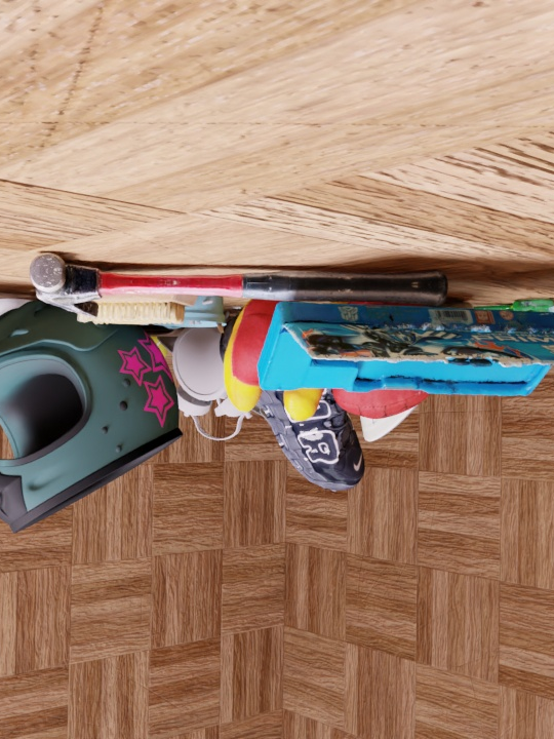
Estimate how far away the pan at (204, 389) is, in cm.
129.8
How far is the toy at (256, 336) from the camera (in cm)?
88.8
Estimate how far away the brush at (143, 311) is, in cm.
87.5
